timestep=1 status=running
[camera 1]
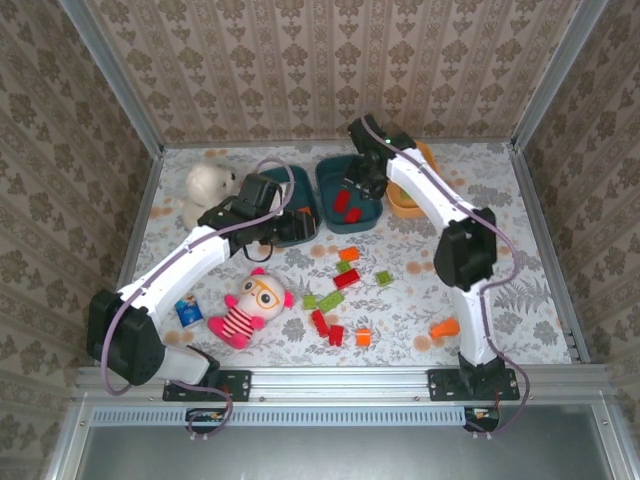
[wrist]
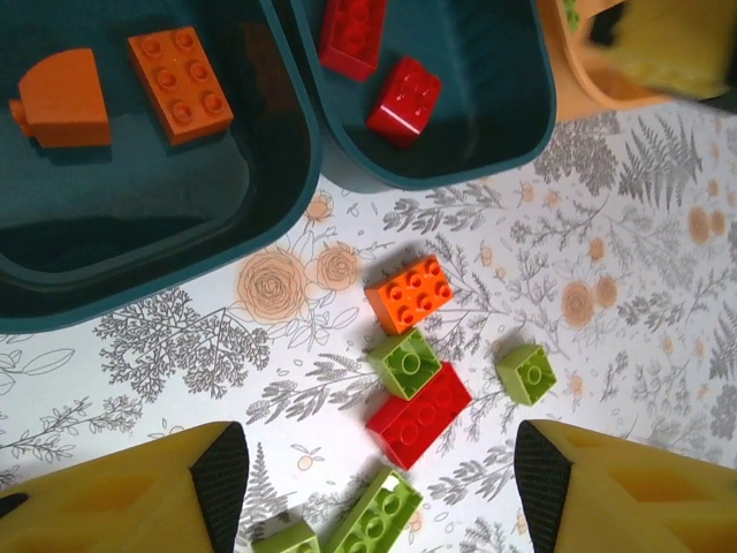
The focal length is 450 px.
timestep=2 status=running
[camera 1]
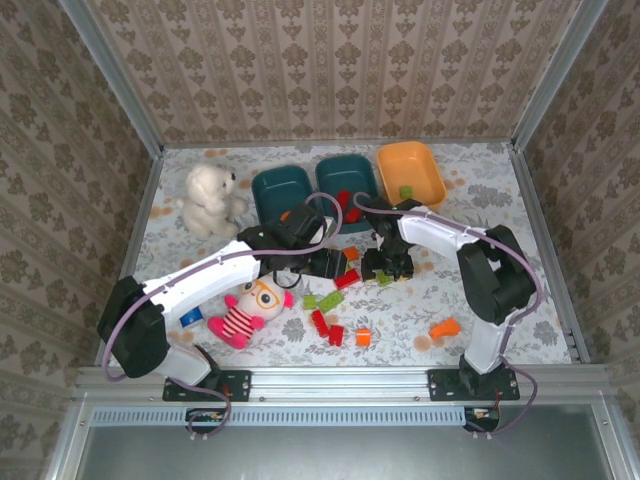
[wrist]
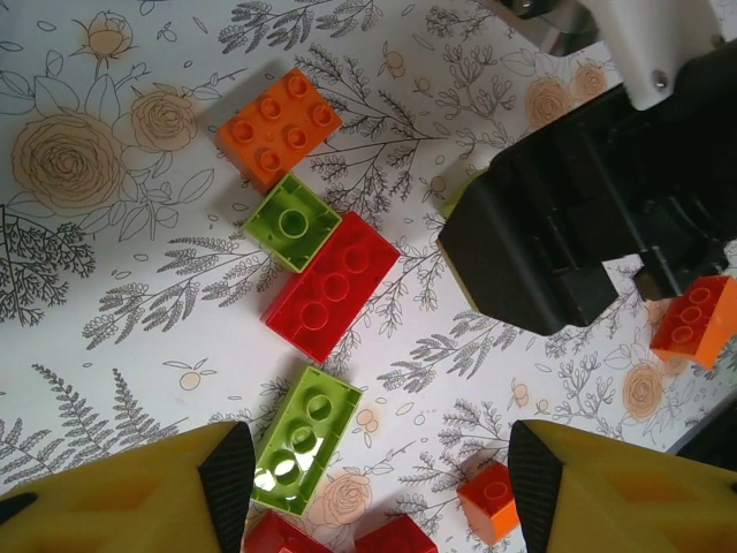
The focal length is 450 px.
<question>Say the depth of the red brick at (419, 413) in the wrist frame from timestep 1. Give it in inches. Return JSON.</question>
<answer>{"estimate_in": 10.7}</answer>
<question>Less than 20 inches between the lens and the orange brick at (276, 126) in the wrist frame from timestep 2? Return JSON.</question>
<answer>{"estimate": true}</answer>
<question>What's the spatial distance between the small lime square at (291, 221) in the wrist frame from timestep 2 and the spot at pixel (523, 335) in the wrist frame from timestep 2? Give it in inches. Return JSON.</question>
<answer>{"estimate_in": 6.2}</answer>
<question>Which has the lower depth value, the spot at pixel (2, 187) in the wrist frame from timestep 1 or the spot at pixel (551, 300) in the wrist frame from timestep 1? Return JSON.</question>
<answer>{"estimate": "spot at pixel (2, 187) in the wrist frame from timestep 1"}</answer>
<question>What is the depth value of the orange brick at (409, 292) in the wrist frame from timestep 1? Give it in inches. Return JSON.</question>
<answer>{"estimate_in": 10.9}</answer>
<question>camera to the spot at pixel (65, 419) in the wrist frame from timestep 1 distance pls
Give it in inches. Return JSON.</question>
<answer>{"estimate_in": 8.1}</answer>
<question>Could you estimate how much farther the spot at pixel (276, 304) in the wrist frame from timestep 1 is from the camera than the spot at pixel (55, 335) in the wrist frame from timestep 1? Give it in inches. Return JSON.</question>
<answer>{"estimate_in": 2.0}</answer>
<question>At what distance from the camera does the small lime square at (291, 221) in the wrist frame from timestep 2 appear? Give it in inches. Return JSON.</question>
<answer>{"estimate_in": 7.8}</answer>
